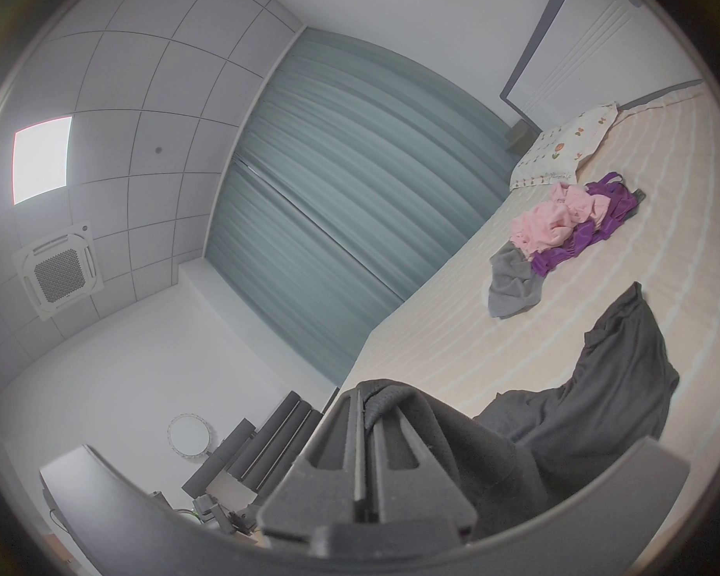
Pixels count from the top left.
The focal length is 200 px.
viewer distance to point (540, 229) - 0.35 m
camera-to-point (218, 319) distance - 2.31 m
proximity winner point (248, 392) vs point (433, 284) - point (433, 284)
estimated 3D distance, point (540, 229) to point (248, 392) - 2.97 m
